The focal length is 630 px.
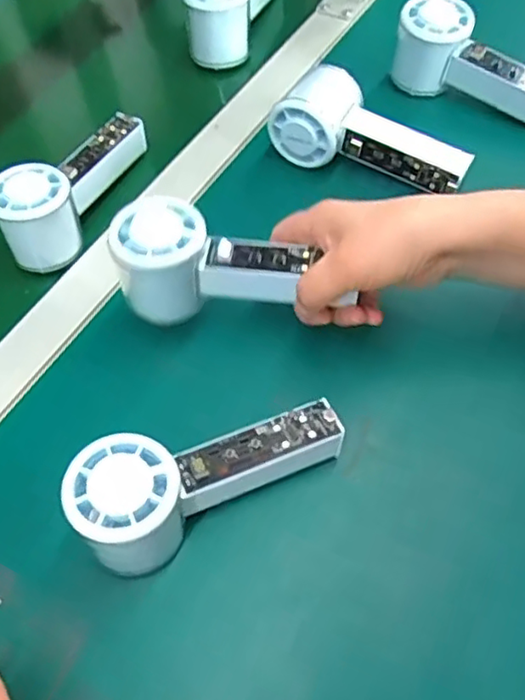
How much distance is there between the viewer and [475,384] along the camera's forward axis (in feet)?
1.342

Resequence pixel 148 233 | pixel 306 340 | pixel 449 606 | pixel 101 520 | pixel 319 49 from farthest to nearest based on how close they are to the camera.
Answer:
pixel 319 49 → pixel 306 340 → pixel 148 233 → pixel 449 606 → pixel 101 520

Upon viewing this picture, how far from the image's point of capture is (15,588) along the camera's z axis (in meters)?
0.348

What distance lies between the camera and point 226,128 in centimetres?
53.1

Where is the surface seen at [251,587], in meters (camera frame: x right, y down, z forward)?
(-0.006, 0.126, 0.334)

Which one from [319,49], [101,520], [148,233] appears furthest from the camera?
[319,49]

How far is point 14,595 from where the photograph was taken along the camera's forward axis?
346 mm

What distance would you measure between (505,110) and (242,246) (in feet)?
0.904

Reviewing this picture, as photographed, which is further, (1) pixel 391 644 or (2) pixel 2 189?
(2) pixel 2 189

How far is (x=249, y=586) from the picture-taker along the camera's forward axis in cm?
33.4

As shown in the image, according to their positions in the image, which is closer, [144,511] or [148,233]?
[144,511]

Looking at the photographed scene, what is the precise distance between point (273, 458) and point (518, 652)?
15.6 centimetres

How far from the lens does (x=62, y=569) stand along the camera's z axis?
0.351 m

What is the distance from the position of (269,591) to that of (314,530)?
1.61 inches

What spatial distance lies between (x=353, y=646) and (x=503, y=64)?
17.41 inches

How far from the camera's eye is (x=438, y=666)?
1.044 ft

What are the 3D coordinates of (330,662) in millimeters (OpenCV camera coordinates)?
(34, 158, 320)

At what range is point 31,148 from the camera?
1014 millimetres

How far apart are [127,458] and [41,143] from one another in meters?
0.843

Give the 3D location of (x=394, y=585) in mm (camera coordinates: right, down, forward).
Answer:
(70, 126, 339)

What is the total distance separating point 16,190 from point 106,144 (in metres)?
0.094

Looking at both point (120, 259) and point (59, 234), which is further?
point (59, 234)

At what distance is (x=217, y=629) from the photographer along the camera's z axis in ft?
1.077
